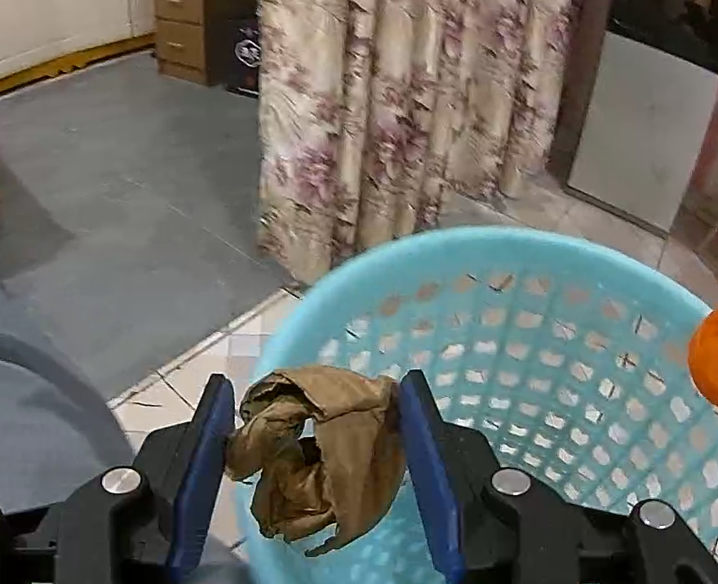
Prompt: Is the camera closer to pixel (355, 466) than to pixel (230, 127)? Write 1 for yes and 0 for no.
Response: 1

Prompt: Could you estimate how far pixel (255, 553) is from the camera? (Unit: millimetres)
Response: 131 millimetres.

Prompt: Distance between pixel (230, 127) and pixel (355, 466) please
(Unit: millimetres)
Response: 1632 millimetres.

